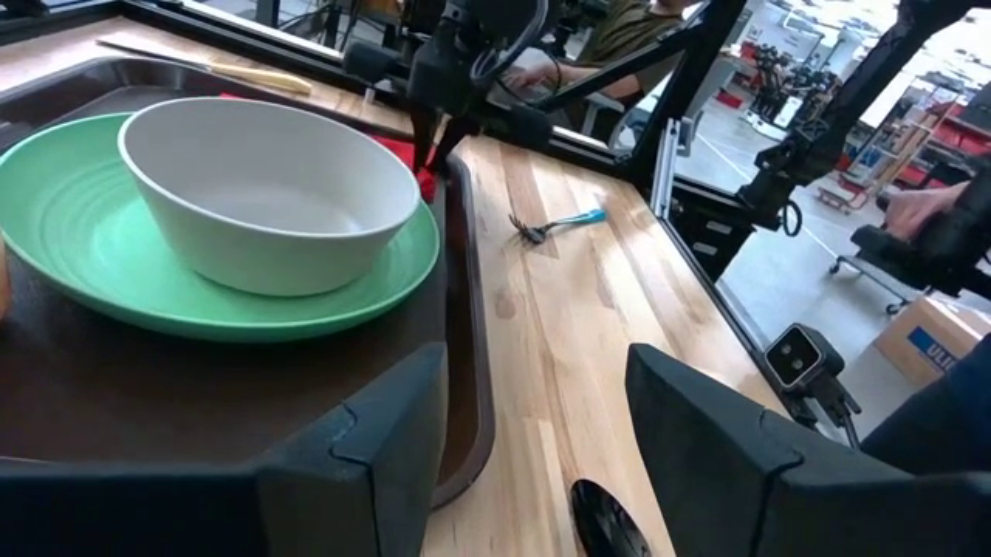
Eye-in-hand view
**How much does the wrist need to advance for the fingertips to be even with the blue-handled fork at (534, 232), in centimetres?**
Around 42.5 cm to go.

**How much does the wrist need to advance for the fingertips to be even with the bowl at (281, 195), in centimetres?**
Around 29.2 cm to go.

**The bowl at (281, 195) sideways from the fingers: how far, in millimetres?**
Estimate: 181 mm left.

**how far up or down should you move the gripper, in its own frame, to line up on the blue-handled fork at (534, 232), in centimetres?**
Shift 7.7 cm down.

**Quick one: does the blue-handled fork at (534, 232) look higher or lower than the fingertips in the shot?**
In the shot, the blue-handled fork at (534, 232) appears higher than the fingertips.

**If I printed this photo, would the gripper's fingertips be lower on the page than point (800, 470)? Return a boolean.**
False.

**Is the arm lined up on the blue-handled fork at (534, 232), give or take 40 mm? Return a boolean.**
False

